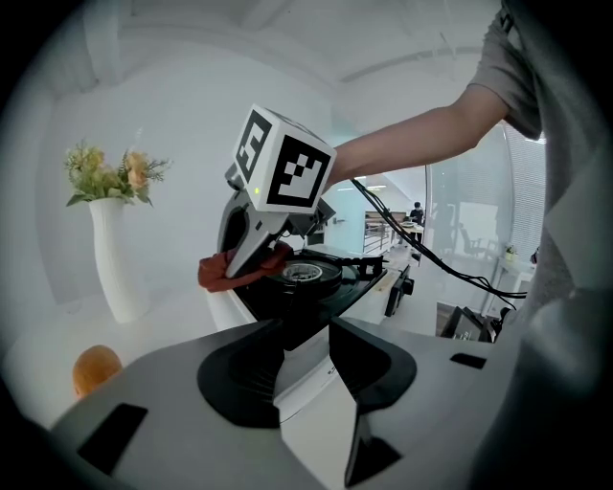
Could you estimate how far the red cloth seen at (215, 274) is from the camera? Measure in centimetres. 17.0
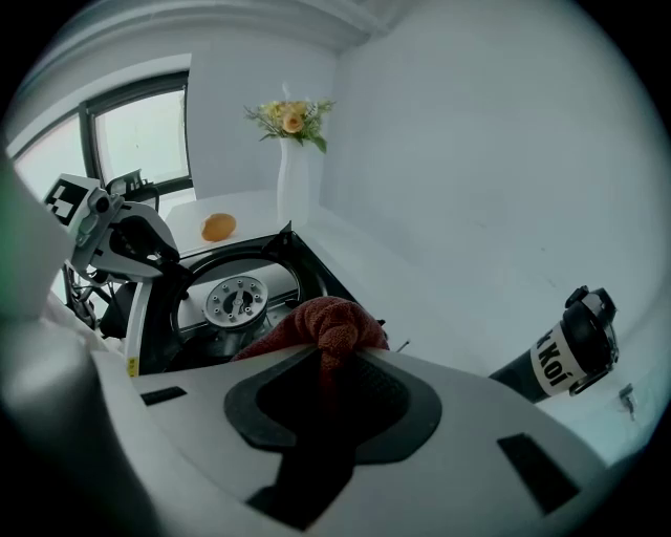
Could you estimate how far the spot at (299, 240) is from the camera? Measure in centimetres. 23.7
